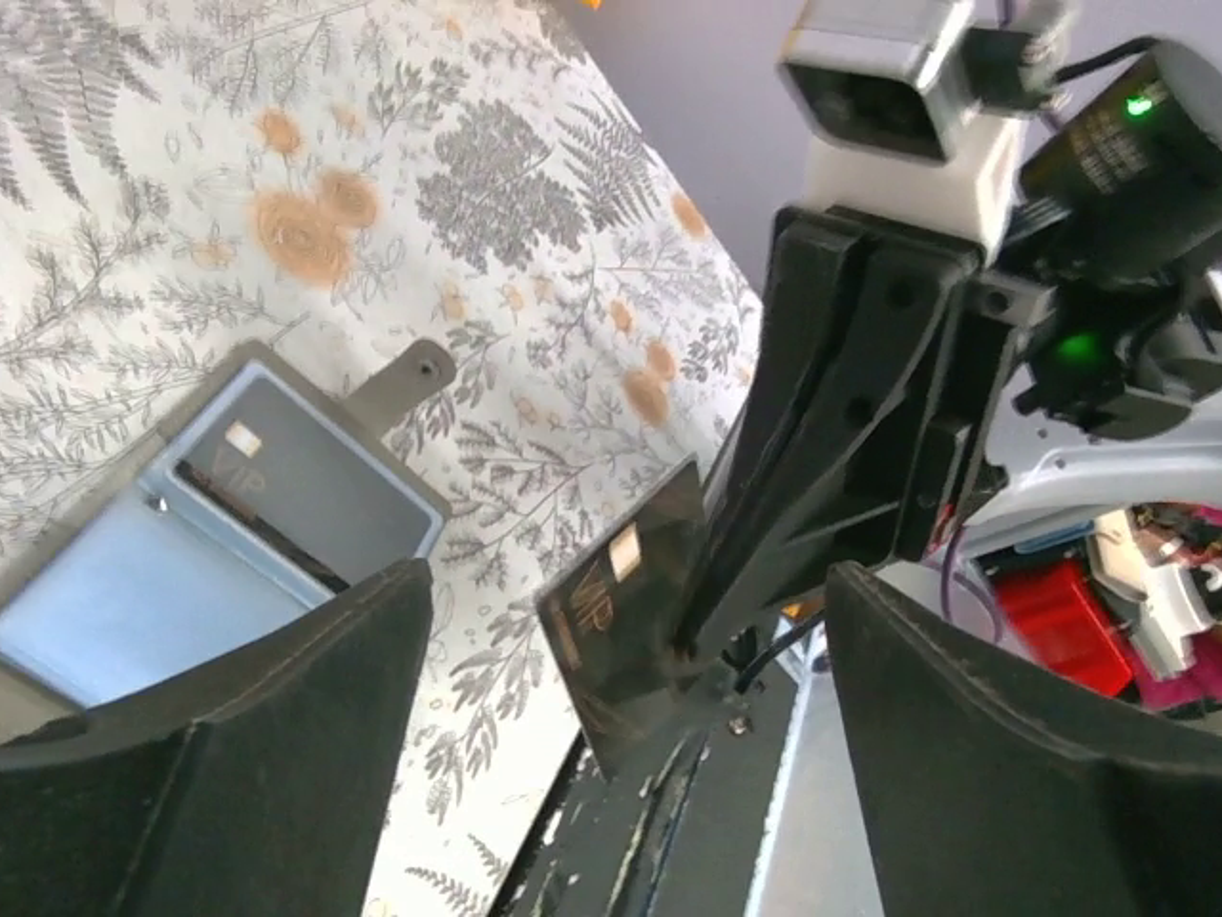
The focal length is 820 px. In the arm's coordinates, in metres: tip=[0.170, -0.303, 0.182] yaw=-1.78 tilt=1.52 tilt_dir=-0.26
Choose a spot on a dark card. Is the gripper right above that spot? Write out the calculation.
Dark card: at (610, 606)
Where the gripper would land: (226, 763)
Error right in the image ≈ 0.027 m
Error up in the image ≈ 0.014 m
Image right, in the arm's axes = (cos(yaw), sin(yaw)) = (cos(-1.78), sin(-1.78)) = (-0.208, -0.978)
Image up, in the arm's axes = (-sin(yaw), cos(yaw)) = (0.978, -0.208)
Move = error right × image right + error up × image up = 0.027 × (-0.208, -0.978) + 0.014 × (0.978, -0.208) = (0.008, -0.029) m
New position = tip + move = (0.170, -0.303) + (0.008, -0.029) = (0.178, -0.332) m
Length of the move = √(0.008² + (-0.029)²) = 0.030 m
Lined up (within 0.02 m)? 0.030 ≥ 0.02, so no
